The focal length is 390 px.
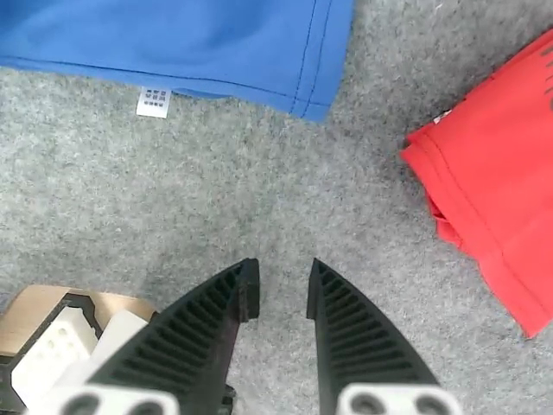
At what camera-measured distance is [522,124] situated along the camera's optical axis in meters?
0.202

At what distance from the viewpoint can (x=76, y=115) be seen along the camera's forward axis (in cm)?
20.0

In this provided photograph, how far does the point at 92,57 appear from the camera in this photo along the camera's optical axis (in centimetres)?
18.3

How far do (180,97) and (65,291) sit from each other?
0.442ft

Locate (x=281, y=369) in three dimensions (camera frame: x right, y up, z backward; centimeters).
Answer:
(-0.2, -10.4, -25.1)

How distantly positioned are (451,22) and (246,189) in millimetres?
138

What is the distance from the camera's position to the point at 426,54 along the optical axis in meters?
0.206

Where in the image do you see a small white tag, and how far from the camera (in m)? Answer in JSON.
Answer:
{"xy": [154, 100], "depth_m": 0.201}

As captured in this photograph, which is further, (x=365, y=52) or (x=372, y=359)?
(x=365, y=52)

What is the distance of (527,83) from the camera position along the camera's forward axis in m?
0.194

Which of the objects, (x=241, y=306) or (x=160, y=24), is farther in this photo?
(x=160, y=24)

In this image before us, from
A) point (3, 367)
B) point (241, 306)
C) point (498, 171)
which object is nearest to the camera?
point (241, 306)

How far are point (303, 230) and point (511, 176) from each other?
115 millimetres

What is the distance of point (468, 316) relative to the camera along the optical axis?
26.1 centimetres

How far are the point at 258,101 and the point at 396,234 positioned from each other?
0.114 metres

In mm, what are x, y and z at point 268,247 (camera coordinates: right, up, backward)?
(-10, -24, -230)

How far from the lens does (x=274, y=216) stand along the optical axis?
22.5cm

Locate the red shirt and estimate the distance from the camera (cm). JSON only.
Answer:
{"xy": [492, 199], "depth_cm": 20.8}

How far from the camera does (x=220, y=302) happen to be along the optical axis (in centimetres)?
11.1
